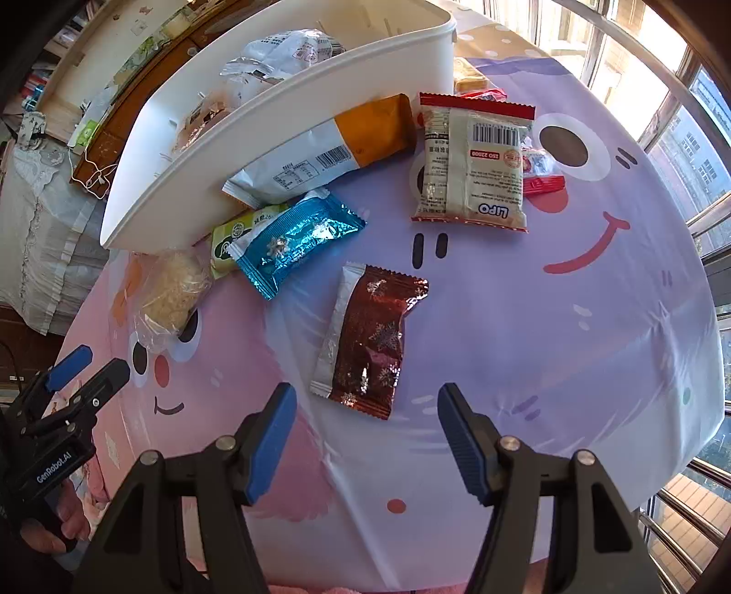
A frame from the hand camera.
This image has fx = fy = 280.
What's the distance from my viewpoint to the brown foil packet located at [370, 338]? I need it in cm. A rough figure will do. Digits only.
15
In this picture, how far from the camera is the white-and-orange packet located at [329, 156]? I need it in cm. A rough figure will do. Digits only.
15
If you stretched a string from the point at [592, 311] straight to the brown foil packet located at [370, 338], how long would it be? I need it in cm. A rough figure will do. Digits only.
13
How far into the scene is the red-edged LiPO packet located at [475, 165], counting from the camera? I need it in cm. A rough figure will do. Digits only.
13
